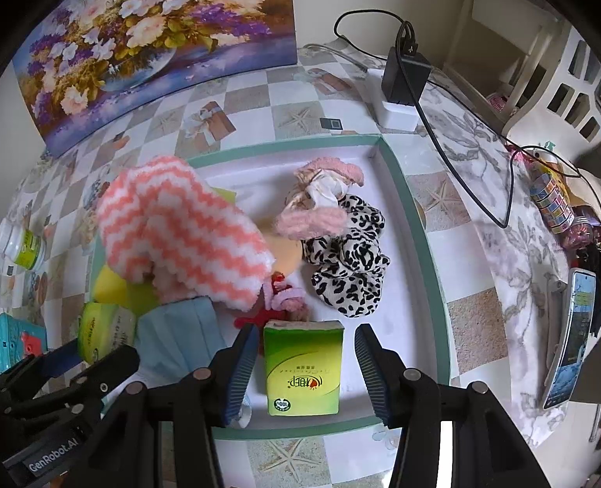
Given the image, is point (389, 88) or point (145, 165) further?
point (389, 88)

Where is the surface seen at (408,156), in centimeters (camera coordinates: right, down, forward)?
(11.9, -10.0, 23.6)

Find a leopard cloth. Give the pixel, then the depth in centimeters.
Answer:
(350, 264), 14.7 centimeters

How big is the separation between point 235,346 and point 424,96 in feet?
1.357

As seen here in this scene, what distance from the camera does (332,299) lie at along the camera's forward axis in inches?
6.24

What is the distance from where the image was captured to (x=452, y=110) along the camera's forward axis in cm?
28.3

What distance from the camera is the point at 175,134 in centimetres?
26.3

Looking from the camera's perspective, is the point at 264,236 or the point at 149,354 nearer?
the point at 149,354

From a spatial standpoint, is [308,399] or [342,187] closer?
[308,399]

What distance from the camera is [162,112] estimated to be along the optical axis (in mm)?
291

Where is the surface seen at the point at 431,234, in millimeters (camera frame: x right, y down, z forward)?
(121, -11, 198)

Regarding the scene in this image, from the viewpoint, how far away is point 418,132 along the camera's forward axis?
0.254 meters

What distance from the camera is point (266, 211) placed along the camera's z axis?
0.676ft

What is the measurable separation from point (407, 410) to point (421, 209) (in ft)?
0.633

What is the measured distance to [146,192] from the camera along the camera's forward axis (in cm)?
13.8

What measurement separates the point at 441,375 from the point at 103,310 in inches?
9.48

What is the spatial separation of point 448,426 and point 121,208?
32.3cm

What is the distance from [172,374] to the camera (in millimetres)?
120
